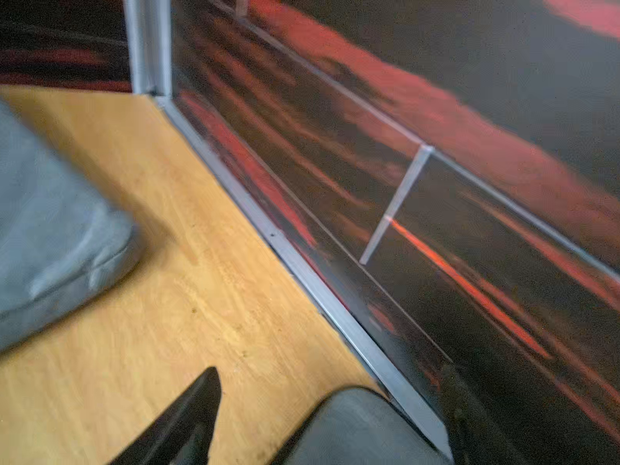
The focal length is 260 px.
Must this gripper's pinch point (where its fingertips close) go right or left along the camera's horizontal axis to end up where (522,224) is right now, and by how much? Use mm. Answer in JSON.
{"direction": "right", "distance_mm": 122}

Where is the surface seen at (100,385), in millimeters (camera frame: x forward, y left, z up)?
(154, 121, -82)

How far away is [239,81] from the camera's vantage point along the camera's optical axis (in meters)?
0.321

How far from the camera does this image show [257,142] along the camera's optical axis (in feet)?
1.063

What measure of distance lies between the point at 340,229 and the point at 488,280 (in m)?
0.129

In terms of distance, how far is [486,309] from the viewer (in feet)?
0.572

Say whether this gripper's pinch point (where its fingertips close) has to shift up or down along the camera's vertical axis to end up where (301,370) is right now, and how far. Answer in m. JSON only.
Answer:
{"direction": "down", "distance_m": 0.047}

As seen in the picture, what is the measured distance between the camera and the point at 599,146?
121 mm

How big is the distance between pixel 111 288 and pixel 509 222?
273 mm

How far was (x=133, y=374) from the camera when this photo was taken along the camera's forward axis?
163mm

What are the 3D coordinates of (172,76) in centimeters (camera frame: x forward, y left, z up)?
(42.7, 22.1, 23.4)

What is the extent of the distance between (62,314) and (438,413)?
28.0 centimetres

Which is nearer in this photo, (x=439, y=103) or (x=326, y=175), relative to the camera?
(x=439, y=103)

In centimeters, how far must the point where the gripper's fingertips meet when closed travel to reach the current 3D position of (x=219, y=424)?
10.0

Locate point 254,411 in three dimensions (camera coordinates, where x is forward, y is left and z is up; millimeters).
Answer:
(167, 35, -106)

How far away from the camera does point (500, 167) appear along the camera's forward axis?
15.2cm

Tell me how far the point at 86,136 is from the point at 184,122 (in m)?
0.133

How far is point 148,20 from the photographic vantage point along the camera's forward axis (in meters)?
0.388

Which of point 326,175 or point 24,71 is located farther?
point 24,71

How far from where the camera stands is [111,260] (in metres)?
0.177

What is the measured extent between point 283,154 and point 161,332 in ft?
0.654

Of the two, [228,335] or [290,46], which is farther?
[290,46]

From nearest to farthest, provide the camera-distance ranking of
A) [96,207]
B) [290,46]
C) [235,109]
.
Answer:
[96,207] < [290,46] < [235,109]

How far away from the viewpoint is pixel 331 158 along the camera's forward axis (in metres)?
0.248

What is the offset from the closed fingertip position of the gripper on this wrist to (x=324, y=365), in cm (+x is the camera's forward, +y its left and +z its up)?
(11.2, -0.8, -4.8)

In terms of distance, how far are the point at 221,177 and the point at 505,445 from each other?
1.139ft

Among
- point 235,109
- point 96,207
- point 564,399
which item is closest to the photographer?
point 564,399
